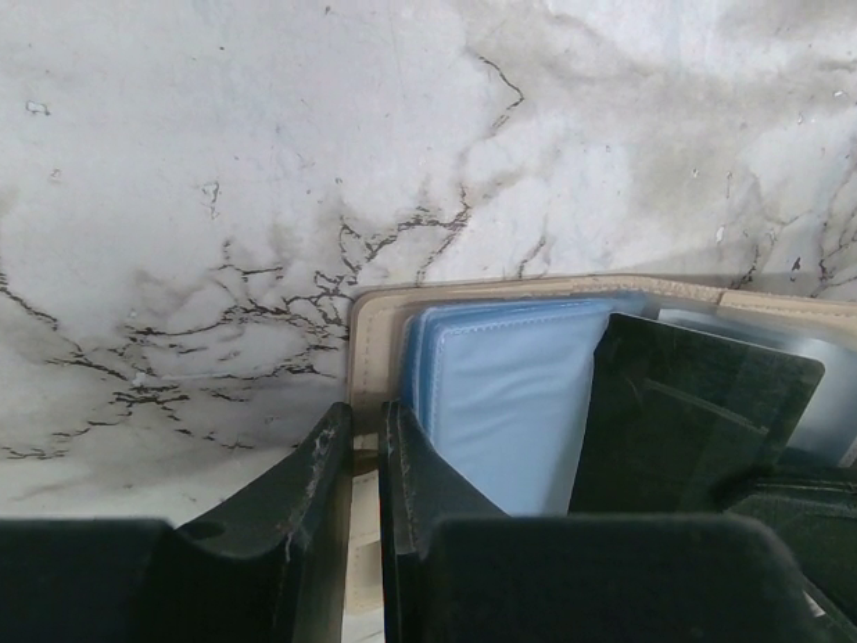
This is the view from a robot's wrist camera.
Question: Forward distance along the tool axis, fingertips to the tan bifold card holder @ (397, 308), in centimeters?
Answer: About 1.6 cm

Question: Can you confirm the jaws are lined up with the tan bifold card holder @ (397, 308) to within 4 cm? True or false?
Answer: True

